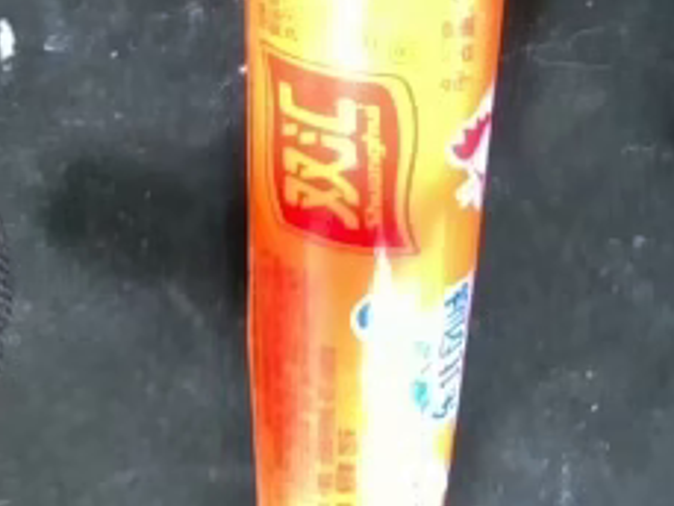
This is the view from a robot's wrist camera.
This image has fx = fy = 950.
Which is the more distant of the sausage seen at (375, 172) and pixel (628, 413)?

pixel (628, 413)

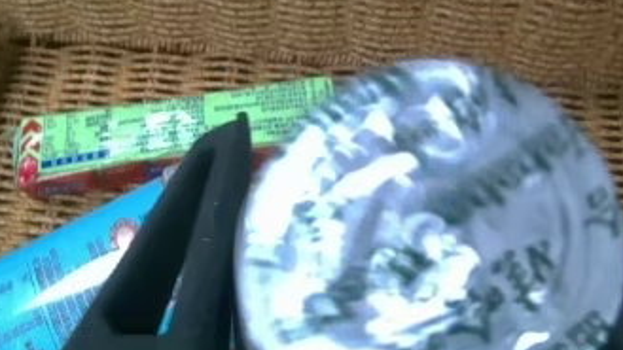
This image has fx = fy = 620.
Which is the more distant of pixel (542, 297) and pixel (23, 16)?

pixel (23, 16)

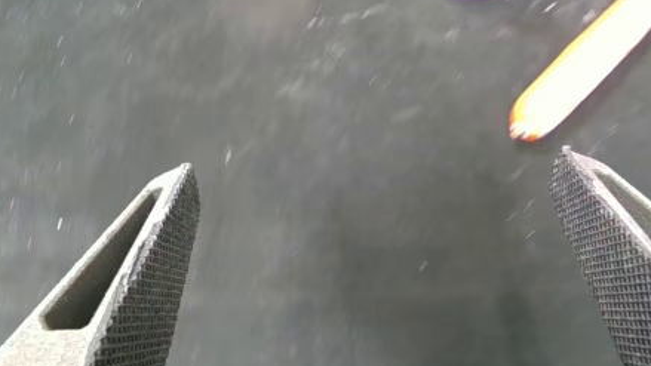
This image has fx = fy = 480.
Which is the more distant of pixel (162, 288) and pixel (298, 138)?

pixel (298, 138)

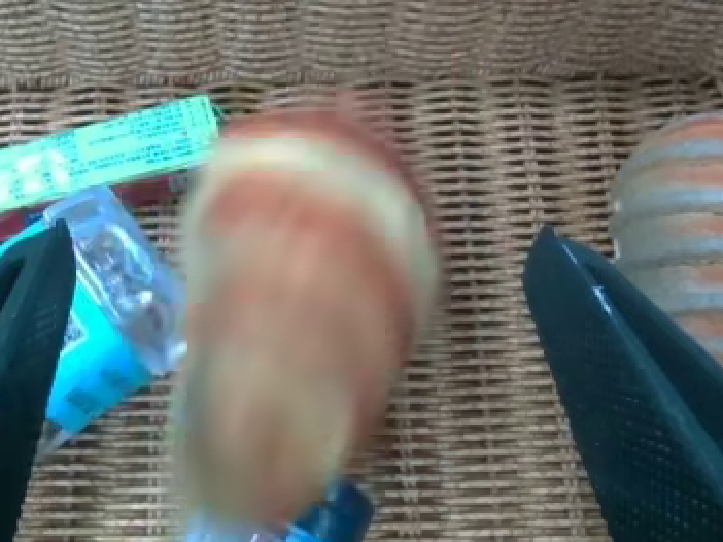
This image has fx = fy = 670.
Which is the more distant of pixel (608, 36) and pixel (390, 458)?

pixel (608, 36)

